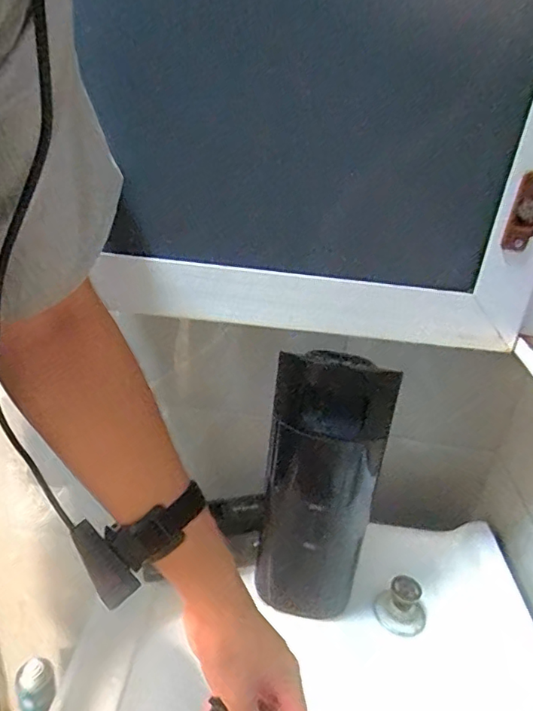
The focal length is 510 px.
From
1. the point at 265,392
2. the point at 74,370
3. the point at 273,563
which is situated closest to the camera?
the point at 74,370

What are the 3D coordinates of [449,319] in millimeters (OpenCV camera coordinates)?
(154, -30, 431)

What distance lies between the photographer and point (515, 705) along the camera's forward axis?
50.1 cm

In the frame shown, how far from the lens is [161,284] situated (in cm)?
44.5

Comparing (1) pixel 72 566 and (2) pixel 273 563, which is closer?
(2) pixel 273 563

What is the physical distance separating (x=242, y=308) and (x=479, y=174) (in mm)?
212

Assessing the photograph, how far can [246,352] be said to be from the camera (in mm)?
689

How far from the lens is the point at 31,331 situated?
364mm

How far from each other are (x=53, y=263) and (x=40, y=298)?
0.091 ft

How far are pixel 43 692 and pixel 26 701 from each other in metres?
0.03

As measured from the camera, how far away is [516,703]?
502mm

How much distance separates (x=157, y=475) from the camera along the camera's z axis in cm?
40.3

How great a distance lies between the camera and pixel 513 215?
1.343 ft

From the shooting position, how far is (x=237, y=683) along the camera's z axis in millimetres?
391

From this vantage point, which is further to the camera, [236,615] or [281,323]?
[281,323]

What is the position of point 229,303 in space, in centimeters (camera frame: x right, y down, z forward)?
(-3.2, -4.5, 44.5)

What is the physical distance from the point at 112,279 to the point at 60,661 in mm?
869

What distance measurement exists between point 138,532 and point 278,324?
0.20 m

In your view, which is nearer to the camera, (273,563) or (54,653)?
(273,563)

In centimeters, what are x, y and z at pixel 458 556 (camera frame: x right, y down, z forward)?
(23.4, 24.5, 62.5)

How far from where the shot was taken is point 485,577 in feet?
1.98

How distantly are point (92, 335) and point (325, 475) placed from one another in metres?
0.26

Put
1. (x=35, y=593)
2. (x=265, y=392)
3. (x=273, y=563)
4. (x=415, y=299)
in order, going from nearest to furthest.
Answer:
(x=415, y=299)
(x=273, y=563)
(x=265, y=392)
(x=35, y=593)
